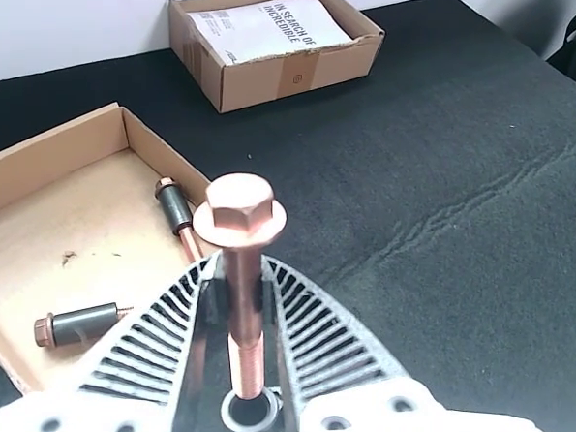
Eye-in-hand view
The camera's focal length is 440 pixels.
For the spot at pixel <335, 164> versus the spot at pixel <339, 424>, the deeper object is the spot at pixel <335, 164>.
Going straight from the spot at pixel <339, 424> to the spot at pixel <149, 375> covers 4 centimeters.
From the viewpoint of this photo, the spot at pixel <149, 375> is 9 centimeters away.
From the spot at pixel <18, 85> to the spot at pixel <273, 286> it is 33 centimeters.
